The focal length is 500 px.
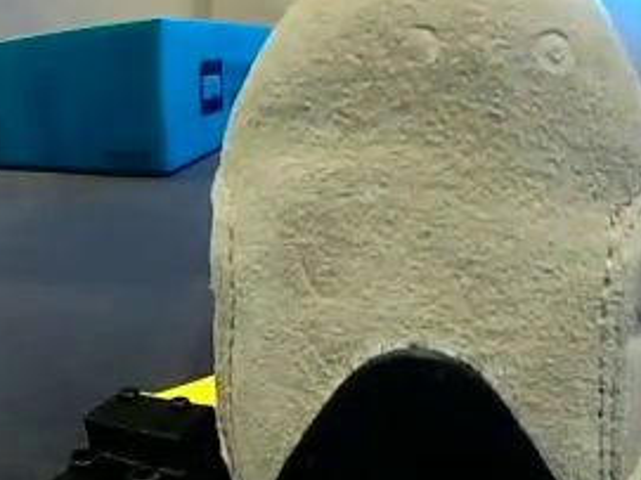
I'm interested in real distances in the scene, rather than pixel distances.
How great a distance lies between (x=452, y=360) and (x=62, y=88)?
1.623 ft

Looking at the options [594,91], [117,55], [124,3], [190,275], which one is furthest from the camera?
[124,3]

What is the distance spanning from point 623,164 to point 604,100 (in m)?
0.01

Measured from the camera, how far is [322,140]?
7.4 cm

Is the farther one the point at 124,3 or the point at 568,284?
the point at 124,3

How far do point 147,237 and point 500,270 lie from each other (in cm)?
27.9

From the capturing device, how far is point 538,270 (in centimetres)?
6.5

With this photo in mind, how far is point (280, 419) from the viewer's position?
7.4 centimetres

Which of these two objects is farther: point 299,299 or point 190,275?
point 190,275

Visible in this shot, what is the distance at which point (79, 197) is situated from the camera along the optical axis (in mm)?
390

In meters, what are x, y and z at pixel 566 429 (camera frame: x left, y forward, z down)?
(-0.034, 0.064, 0.029)

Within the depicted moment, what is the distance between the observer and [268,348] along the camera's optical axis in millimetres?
76

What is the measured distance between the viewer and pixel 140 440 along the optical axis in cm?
8.5

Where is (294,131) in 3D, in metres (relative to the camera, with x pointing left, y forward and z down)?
(0.004, 0.075, -0.016)

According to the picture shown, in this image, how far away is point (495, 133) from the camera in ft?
0.22

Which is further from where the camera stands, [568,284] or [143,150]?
[143,150]

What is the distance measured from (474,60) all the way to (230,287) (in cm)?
5.1

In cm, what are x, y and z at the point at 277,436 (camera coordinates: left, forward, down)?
(0.8, 7.4, 3.1)

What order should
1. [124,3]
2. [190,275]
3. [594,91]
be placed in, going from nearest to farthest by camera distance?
[594,91], [190,275], [124,3]

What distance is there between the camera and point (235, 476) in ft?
0.27

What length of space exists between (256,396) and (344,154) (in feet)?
0.13

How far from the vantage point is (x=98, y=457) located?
85 mm

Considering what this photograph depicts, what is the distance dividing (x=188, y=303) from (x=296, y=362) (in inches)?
6.59
